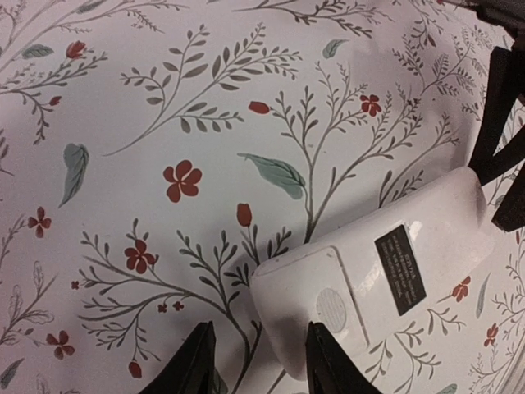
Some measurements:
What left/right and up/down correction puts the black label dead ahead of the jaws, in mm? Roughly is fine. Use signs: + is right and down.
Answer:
+56, -20
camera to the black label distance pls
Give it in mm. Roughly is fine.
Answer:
106
